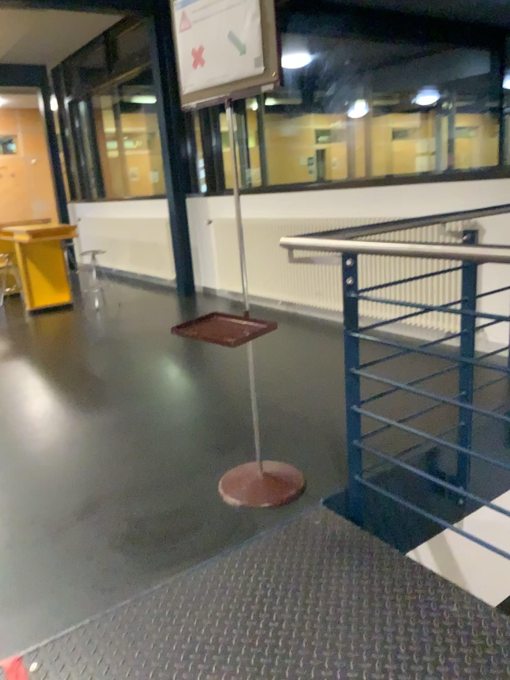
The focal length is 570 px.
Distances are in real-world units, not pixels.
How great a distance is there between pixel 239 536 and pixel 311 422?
97 centimetres

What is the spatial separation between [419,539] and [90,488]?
139 centimetres

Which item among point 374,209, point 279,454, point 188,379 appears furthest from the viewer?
point 374,209

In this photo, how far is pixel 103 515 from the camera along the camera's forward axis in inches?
85.4

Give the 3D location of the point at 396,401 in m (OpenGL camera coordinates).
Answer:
(0.66, -0.32, -2.63)

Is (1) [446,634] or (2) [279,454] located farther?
(2) [279,454]

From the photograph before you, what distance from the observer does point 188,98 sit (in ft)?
6.70

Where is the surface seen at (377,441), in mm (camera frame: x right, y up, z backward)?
(538, -473, -2480)

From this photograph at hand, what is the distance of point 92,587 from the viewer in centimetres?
177

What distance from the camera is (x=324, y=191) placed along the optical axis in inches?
185

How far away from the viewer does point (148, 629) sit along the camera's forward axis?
1.58 meters

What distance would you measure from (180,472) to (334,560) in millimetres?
865

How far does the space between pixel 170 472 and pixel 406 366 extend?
1307mm

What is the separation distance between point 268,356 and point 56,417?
4.70 feet

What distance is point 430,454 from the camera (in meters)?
2.40

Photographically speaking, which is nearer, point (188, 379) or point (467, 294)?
point (467, 294)

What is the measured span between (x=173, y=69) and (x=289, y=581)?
5.90ft

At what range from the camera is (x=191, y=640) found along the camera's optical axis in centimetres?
153

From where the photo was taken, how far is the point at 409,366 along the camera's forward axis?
9.55 feet

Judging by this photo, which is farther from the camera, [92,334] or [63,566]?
[92,334]

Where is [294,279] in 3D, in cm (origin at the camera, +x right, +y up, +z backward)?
(35, 46, -491)

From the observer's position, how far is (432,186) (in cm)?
380

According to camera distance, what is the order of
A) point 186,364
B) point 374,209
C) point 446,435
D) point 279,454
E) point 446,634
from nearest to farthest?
point 446,634
point 446,435
point 279,454
point 186,364
point 374,209
